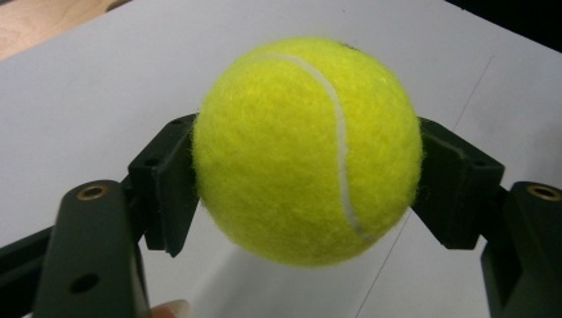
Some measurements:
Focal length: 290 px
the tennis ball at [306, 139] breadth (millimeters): 70
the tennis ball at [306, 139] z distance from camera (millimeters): 72
